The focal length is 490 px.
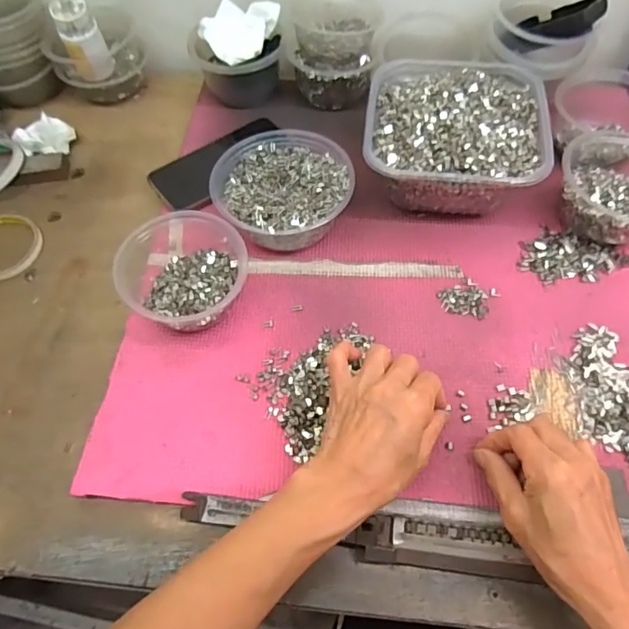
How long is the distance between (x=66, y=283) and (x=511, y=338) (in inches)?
17.29

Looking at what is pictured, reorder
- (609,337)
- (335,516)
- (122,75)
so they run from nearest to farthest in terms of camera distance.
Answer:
(335,516)
(609,337)
(122,75)

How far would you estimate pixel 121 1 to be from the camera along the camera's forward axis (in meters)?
0.622

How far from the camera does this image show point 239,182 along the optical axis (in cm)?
49.2

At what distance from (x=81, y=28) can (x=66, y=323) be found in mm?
337

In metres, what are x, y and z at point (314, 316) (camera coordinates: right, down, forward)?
(0.000, 0.002, 0.461)

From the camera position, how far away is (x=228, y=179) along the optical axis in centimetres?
49.1

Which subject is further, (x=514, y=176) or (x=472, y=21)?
(x=472, y=21)

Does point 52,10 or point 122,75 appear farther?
point 122,75

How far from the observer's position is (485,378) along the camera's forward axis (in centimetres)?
42.1

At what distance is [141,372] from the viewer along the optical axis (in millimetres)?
436

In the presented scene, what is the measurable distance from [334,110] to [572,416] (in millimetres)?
437

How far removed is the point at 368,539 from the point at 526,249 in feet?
1.031

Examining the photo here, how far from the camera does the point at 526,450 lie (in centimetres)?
33.2

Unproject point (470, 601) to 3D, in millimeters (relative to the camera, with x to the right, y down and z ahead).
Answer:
(111, 205, 349)

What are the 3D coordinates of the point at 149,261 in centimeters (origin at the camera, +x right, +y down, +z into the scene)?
(-16.8, -5.4, 50.0)

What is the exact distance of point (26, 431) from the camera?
0.427 meters

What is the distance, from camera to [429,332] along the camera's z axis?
44.6 centimetres

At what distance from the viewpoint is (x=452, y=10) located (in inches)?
22.46

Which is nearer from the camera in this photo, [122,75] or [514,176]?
[514,176]

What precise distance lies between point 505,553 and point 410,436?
0.375 feet

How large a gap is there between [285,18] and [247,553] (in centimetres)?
56.4

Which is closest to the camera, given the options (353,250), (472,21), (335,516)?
(335,516)
